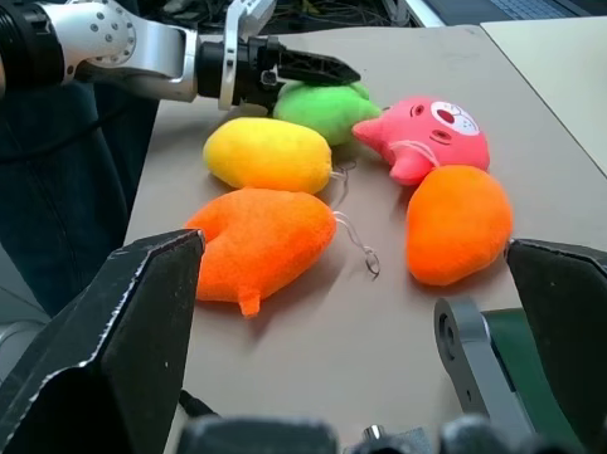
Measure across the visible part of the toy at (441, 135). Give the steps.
True size ≈ 8.4 cm
Edge pixels: (373, 149), (479, 128)
Apparent size = √((479 - 373)² + (149 - 128)²) = 108 px
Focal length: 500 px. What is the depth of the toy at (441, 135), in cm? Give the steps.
Distance = focal length · true size / apparent size = 500 · 8.4 / 108 = 38.9 cm
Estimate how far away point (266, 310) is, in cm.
30.8
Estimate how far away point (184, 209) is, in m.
0.383
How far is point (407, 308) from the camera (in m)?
0.310
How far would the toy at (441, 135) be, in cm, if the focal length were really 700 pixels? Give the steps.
Distance = focal length · true size / apparent size = 700 · 8.4 / 108 = 54.4 cm
